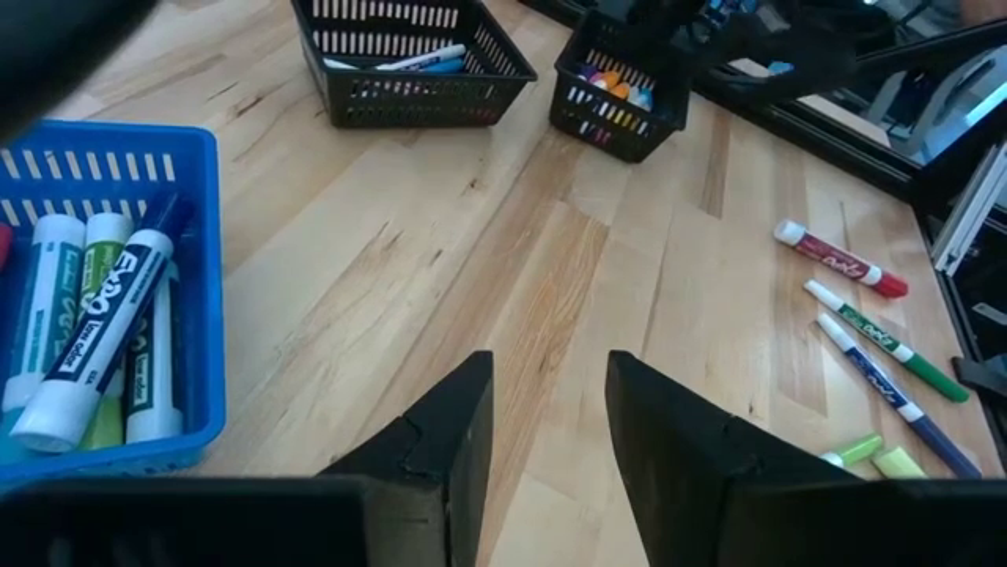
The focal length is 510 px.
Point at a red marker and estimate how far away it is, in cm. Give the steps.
Pixel: (792, 235)
Opposite edges: (778, 227), (905, 294)
Span in pixels = √((905 - 778)² + (294 - 227)²) = 144 px
Physical span ≈ 12.1 cm
Distance from the camera = focal length × physical span / span in pixels = 510 × 12.1 / 144 = 42.9 cm
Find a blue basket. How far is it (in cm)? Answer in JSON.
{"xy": [82, 167], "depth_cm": 22.5}
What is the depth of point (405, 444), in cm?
6.6
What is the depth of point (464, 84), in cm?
35.2
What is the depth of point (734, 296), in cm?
37.3
